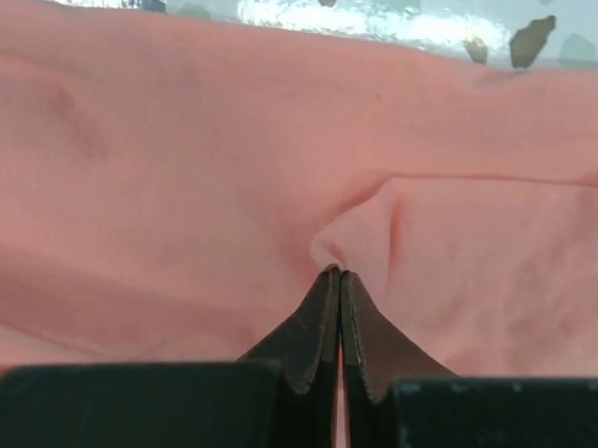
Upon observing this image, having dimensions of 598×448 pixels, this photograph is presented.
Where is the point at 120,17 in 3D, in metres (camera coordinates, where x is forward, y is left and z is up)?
(0.150, 0.053, 0.062)

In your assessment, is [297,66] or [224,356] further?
[224,356]

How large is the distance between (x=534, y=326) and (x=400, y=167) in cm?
8.2

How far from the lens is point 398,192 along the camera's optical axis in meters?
0.169

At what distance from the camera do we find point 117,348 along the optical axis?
18.5cm

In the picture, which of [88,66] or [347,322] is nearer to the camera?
[347,322]

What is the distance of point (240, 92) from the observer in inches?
6.24

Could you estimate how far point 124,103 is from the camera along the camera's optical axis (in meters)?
0.159

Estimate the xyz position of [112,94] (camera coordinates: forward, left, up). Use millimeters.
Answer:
(157, 59, 41)

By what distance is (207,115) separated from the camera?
6.35 inches

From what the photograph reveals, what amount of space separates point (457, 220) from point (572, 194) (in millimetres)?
43

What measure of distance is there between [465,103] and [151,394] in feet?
0.489

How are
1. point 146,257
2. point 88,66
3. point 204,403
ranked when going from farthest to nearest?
1. point 146,257
2. point 88,66
3. point 204,403

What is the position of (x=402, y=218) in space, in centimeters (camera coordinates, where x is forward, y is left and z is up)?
(17.1, -3.7, 0.2)

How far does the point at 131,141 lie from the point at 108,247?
39mm

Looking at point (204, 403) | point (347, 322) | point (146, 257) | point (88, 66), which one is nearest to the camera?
point (204, 403)

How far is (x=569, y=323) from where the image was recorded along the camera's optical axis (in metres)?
0.175

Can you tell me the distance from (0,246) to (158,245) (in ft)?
0.170

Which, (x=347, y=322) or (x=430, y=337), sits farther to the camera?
(x=430, y=337)

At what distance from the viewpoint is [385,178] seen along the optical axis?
16.9cm

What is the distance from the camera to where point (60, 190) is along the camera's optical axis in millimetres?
168

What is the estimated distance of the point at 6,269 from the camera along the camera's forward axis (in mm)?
175
